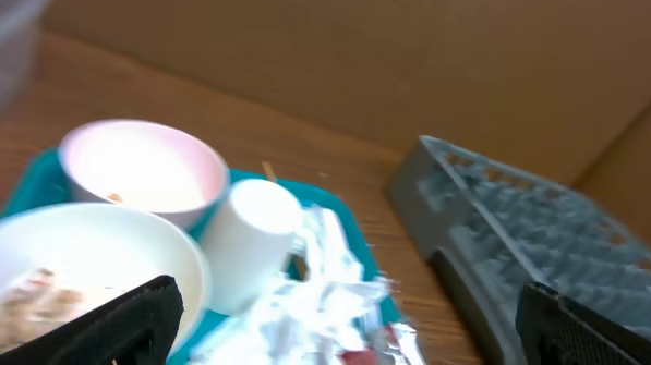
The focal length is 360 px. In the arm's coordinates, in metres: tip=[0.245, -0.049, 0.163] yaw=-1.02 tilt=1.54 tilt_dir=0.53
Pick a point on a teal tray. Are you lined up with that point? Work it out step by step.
Teal tray: at (41, 190)
Where the gripper would land if lowered vertically: below the picture
Gap right in the picture ≈ -0.173 m
Gap up in the picture ≈ 0.157 m
Picture right, in the arm's axes = (cos(yaw), sin(yaw)) = (cos(-1.02), sin(-1.02)) = (0.523, -0.852)
Picture up, in the arm's axes = (-sin(yaw), cos(yaw)) = (0.852, 0.523)
Move = gap right × picture right + gap up × picture up = -0.173 × (0.523, -0.852) + 0.157 × (0.852, 0.523) = (0.043, 0.230) m
New position = tip + move = (0.245, -0.049) + (0.043, 0.230) = (0.288, 0.181) m
Distance to move = √(0.043² + 0.230²) = 0.234 m
Lined up (within 0.02 m)? 0.234 ≥ 0.02, so no
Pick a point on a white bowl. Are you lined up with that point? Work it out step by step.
White bowl: at (105, 244)
Where the gripper would land if lowered vertically: below the picture
Gap right in the picture ≈ -0.104 m
Gap up in the picture ≈ 0.113 m
Picture right, in the arm's axes = (cos(yaw), sin(yaw)) = (cos(-1.02), sin(-1.02)) = (0.523, -0.852)
Picture up, in the arm's axes = (-sin(yaw), cos(yaw)) = (0.852, 0.523)
Move = gap right × picture right + gap up × picture up = -0.104 × (0.523, -0.852) + 0.113 × (0.852, 0.523) = (0.042, 0.148) m
New position = tip + move = (0.245, -0.049) + (0.042, 0.148) = (0.287, 0.099) m
Distance to move = √(0.042² + 0.148²) = 0.154 m
Lined up (within 0.02 m)? 0.154 ≥ 0.02, so no
